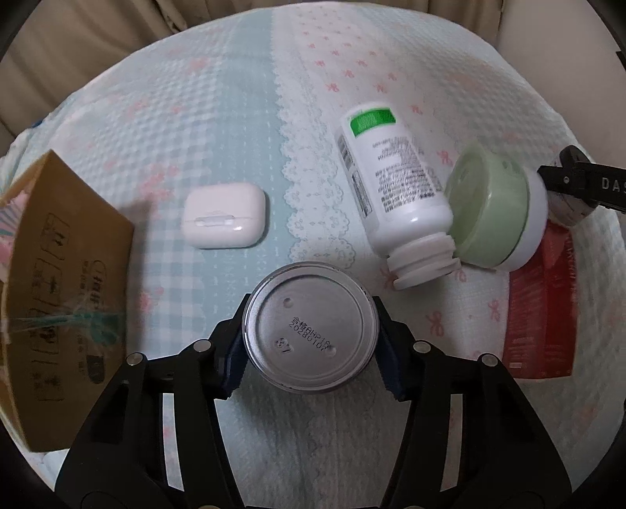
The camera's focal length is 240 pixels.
Give the pixel coordinates of a white earbud case.
(224,220)
how far between the surface at (382,159) and the toppled white bottle at (395,196)
Tell me briefly.
~0.020m
So how far is the surface at (213,270) from the surface at (421,65)? Tell me briefly.
Roughly 0.311m in a straight line.
Next: the silver tin or the surface at (129,193), which is closer to the camera? Answer in a sentence.
It's the silver tin.
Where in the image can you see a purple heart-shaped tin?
I don't see a purple heart-shaped tin.
need distance the green-lidded jar at (495,213) to the surface at (455,425)
Answer in a sentence.
I'd say 0.123m.
